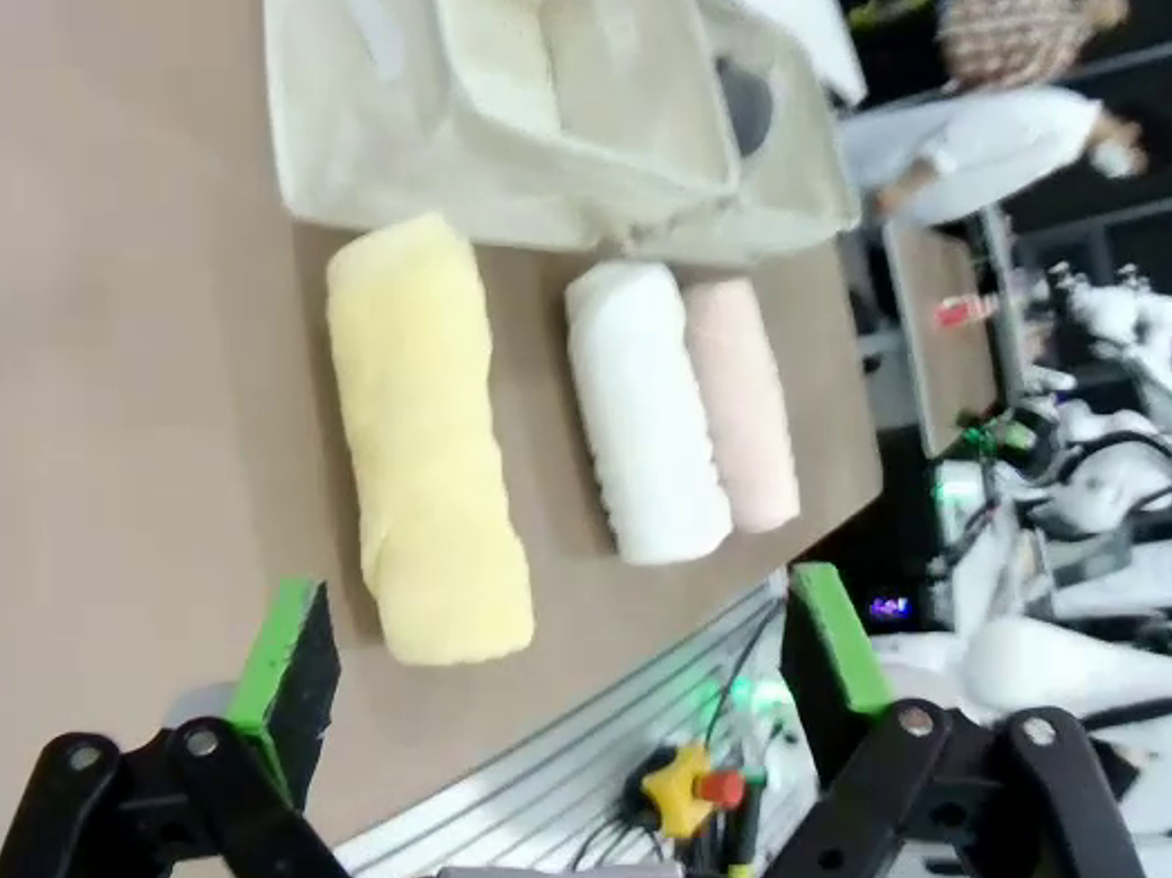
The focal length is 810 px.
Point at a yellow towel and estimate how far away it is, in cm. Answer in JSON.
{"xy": [442, 554], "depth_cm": 37.5}
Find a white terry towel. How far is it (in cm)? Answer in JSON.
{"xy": [642, 408], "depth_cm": 53.1}
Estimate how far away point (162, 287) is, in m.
0.351
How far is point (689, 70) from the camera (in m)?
0.564
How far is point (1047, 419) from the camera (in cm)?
94.8
